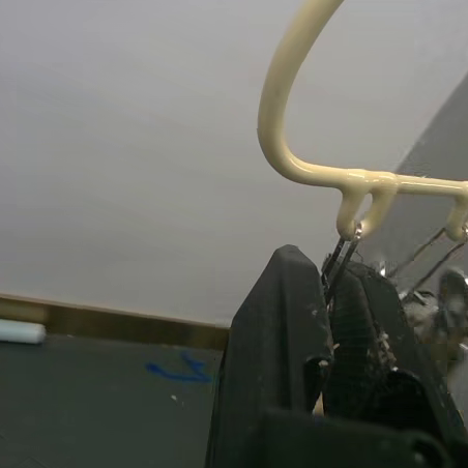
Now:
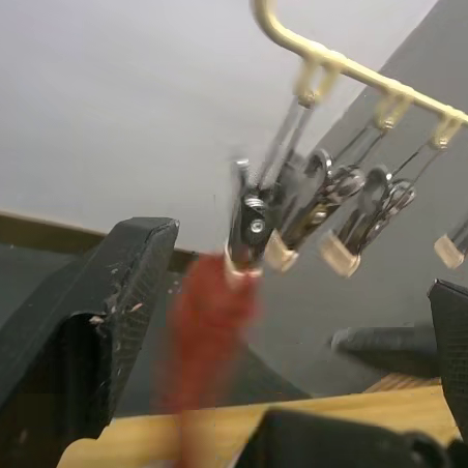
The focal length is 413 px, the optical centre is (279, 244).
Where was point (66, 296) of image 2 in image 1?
on the gripper
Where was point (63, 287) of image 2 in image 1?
on the gripper
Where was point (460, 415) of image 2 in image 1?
on the gripper
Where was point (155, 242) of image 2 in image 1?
on the gripper
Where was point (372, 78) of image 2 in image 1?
moved
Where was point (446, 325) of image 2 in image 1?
on the gripper
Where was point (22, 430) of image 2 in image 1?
on the gripper
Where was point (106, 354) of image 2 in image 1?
on the gripper
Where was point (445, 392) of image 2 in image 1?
on the gripper
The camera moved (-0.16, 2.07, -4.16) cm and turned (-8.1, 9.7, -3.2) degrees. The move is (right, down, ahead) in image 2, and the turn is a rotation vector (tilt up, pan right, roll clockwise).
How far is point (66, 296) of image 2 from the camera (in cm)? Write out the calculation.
Match in image 1: it moves with the camera, so can't triangulate
Depth by eye ≈ 6.4 cm
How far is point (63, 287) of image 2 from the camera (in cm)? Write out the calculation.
Match in image 1: it moves with the camera, so can't triangulate
Depth by eye ≈ 6.6 cm
